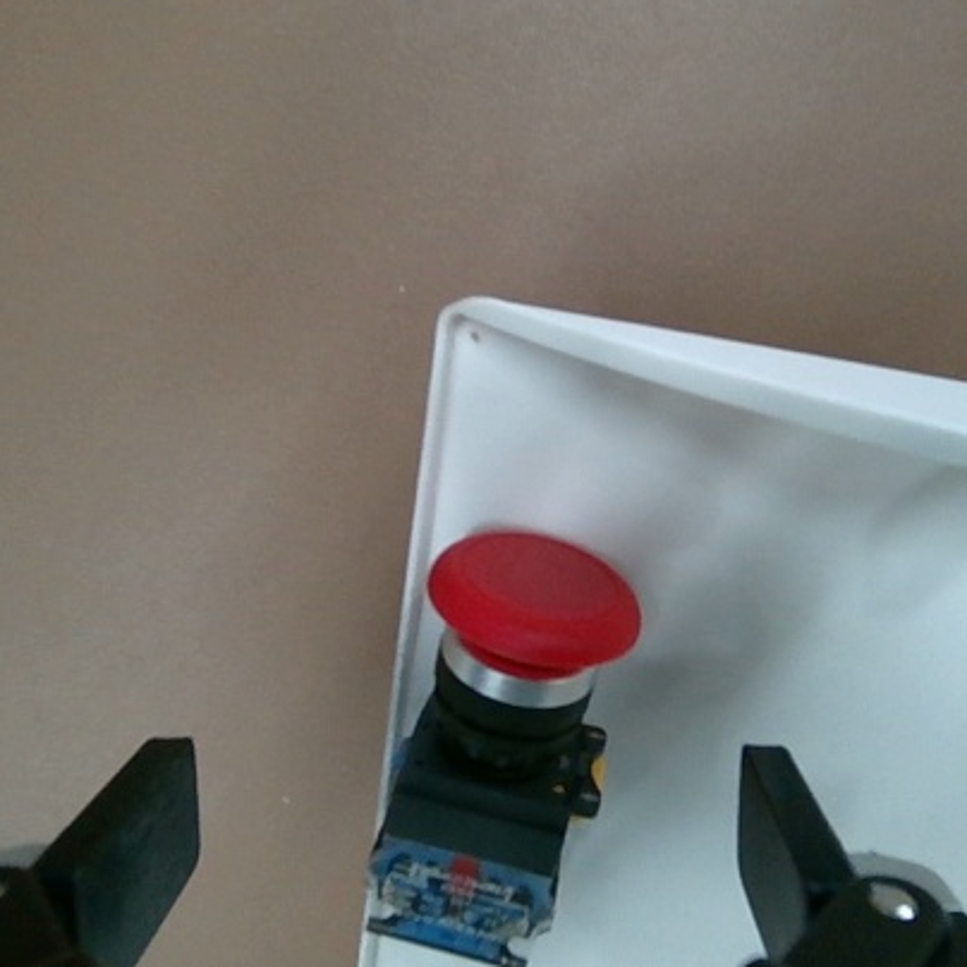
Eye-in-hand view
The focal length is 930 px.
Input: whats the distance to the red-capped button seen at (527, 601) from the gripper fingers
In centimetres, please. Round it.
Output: 3
